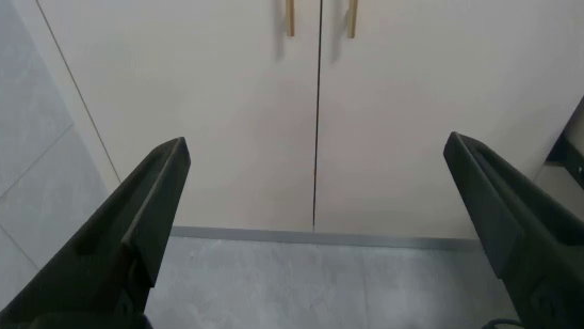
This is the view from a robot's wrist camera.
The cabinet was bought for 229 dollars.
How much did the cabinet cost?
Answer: The cabinet cost 229 dollars.
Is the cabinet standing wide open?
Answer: No, it's closed.
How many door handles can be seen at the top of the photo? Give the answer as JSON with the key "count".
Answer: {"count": 2}
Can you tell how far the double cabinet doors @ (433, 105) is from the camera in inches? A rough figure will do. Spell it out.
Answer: twenty-two inches
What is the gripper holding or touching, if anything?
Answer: Nothing, it's empty.
